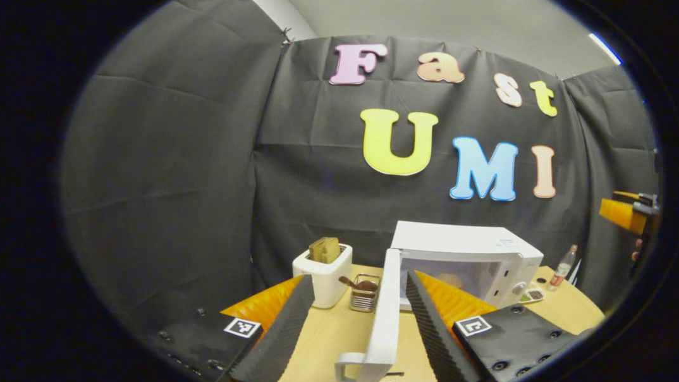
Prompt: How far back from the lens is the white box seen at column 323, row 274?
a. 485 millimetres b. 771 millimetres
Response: a.

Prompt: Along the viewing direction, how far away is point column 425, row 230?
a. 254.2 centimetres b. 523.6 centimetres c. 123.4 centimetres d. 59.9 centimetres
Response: d.

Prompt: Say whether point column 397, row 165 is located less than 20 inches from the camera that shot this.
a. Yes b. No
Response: b.

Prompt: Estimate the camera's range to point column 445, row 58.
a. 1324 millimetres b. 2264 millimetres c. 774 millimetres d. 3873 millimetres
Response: c.

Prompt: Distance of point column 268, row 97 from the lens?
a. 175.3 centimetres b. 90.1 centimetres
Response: b.

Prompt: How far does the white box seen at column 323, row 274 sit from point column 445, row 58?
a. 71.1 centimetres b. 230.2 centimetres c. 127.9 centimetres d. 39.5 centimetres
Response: c.

